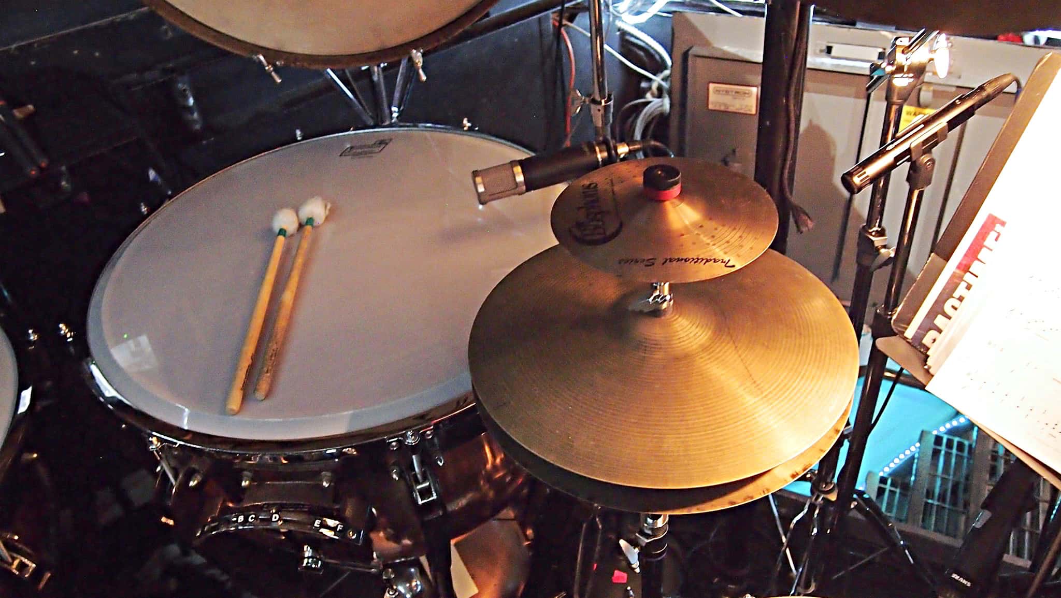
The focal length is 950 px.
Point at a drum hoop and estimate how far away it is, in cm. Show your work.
Pixel: (268, 445)
Edge pixels: (146, 432), (528, 152)
Apparent size = √((528 − 146)² + (432 − 152)²) = 474 px
Physical size ≈ 55.7 cm
Depth = focal length × physical size ÷ apparent size = 950 × 55.7 ÷ 474 = 111.6 cm
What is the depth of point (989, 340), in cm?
104.0
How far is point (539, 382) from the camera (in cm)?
102.0
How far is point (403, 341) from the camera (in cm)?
120.9
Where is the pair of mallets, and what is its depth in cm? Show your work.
Pixel: (286, 300)
Edge pixels: (238, 412), (310, 200)
Apparent size = √((310 − 238)² + (412 − 200)²) = 224 px
Physical size ≈ 29.3 cm
Depth = focal length × physical size ÷ apparent size = 950 × 29.3 ÷ 224 = 124.3 cm
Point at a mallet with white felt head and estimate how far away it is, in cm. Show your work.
Pixel: (261, 306)
Edge pixels: (229, 414), (289, 208)
Apparent size = √((289 − 229)² + (414 − 208)²) = 215 px
Physical size ≈ 27.7 cm
Depth = focal length × physical size ÷ apparent size = 950 × 27.7 ÷ 215 = 122.4 cm
